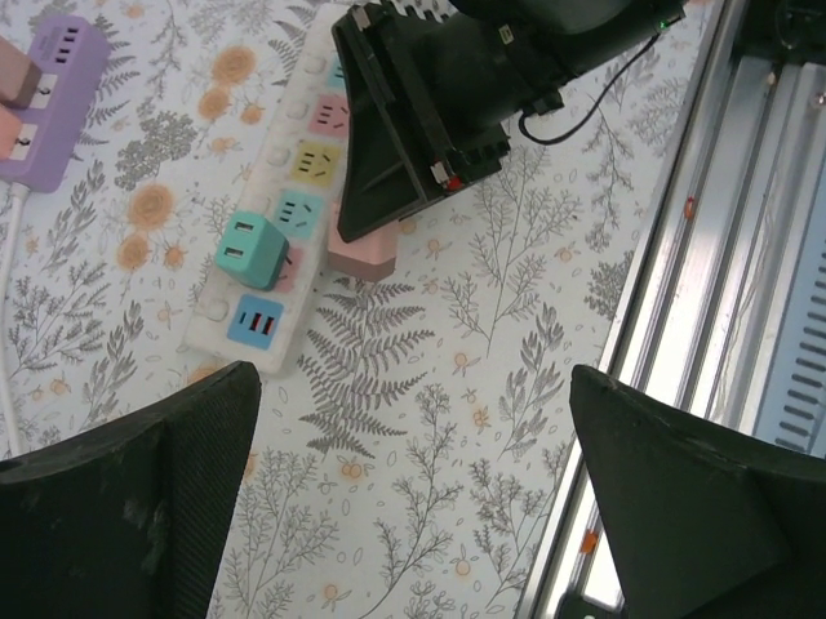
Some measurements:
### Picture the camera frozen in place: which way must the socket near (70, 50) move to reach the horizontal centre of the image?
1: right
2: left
1: right

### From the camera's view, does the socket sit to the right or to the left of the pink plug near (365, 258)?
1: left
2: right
1: left

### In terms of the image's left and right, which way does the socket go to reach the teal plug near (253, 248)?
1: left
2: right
2: right

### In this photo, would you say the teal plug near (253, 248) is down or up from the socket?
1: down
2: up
1: down

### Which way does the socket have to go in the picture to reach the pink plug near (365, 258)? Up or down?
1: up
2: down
2: down

